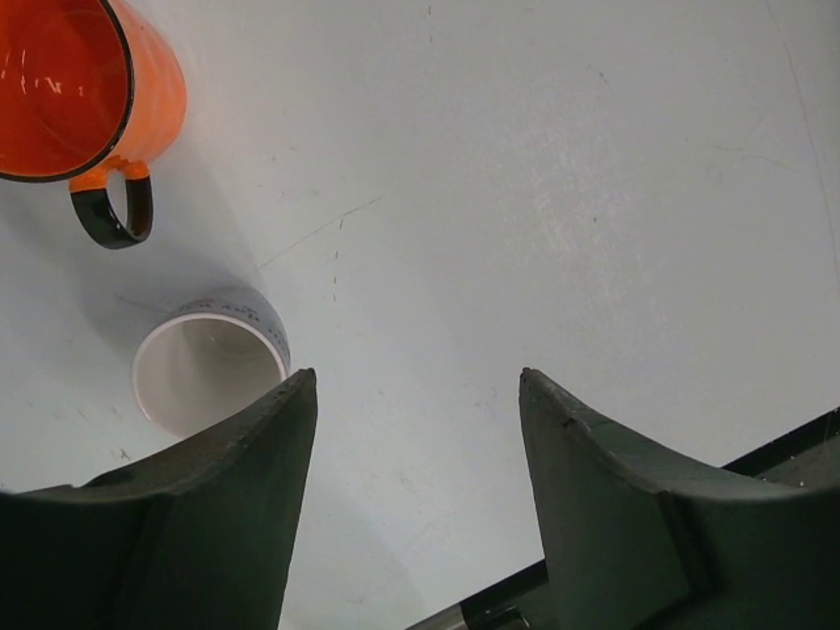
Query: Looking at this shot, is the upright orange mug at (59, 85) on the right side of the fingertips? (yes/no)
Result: No
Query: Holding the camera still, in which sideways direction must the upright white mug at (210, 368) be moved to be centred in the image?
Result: right
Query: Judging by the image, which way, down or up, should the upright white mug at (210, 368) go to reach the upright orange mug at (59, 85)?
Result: up
